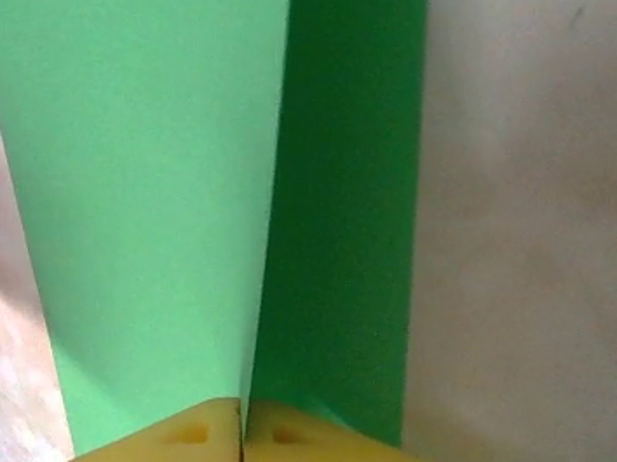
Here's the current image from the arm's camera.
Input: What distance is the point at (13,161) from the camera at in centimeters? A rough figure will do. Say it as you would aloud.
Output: fourteen centimetres
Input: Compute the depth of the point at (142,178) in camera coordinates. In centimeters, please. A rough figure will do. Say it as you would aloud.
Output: eleven centimetres
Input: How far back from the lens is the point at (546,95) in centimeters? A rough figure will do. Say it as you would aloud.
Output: six centimetres
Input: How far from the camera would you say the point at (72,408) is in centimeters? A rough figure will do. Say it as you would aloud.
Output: seventeen centimetres
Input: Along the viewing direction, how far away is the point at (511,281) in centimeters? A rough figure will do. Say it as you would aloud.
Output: seven centimetres
